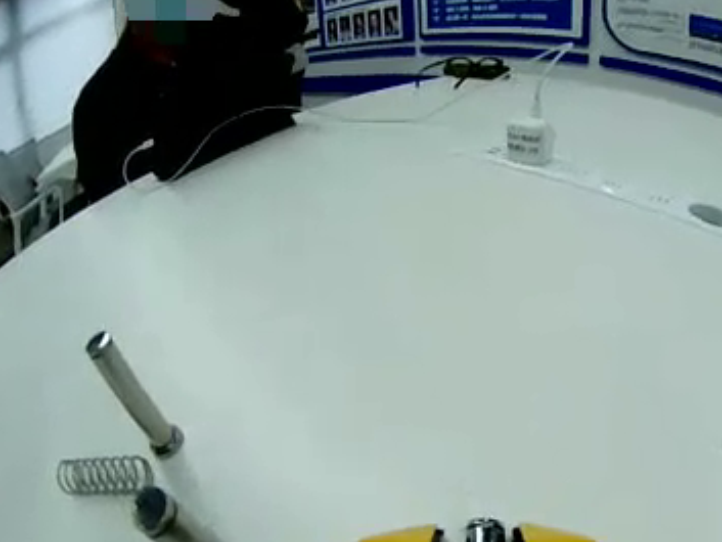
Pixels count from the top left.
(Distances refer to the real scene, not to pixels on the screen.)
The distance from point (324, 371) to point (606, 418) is 4.7 in.
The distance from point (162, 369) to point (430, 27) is 111.5 in.
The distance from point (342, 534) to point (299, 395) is 2.6 in.
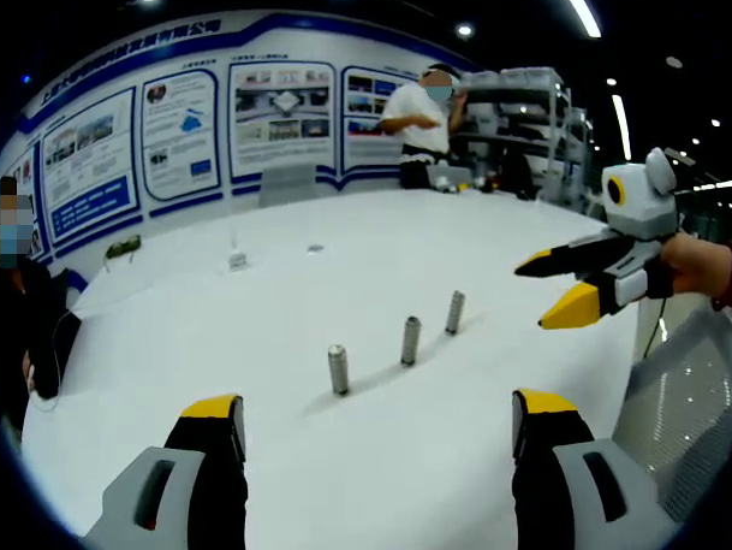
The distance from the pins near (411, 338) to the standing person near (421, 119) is 59.6 in.
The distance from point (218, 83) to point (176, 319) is 82.4 in.
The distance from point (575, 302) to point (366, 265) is 14.7 in.
